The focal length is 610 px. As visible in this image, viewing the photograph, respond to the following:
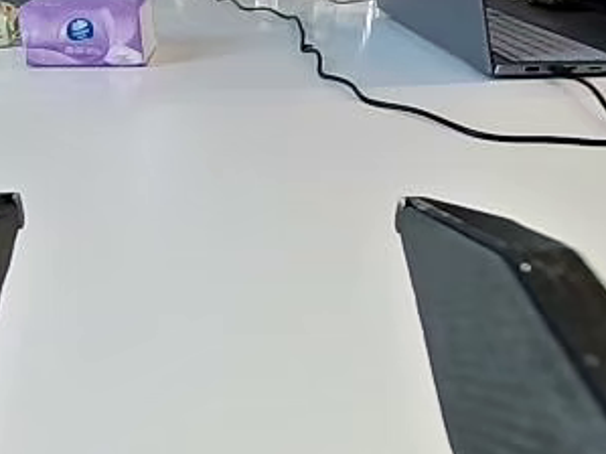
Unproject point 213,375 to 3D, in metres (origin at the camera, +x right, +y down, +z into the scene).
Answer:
(-0.032, 0.053, 0.219)

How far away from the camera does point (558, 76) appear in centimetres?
55.3

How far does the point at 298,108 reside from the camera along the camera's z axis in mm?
468

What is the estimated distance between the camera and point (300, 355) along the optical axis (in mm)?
231

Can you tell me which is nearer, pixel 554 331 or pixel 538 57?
pixel 554 331

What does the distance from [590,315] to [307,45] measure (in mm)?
603

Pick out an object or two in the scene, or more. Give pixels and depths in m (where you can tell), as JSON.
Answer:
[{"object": "black cable", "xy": [388, 106]}, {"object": "purple tissue box", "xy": [86, 27], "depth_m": 0.545}]

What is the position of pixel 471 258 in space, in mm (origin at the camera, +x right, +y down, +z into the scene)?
(20, 4, 79)

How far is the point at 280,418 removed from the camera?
0.20 m

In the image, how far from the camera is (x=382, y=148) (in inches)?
15.91

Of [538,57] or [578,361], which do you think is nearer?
[578,361]

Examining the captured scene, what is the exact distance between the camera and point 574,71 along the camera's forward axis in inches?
22.08

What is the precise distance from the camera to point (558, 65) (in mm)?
564

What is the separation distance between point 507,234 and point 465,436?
0.03 m

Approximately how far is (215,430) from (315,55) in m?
0.47

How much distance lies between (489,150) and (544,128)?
0.06m

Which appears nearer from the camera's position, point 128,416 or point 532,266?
point 532,266

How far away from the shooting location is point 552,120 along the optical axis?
0.46 meters
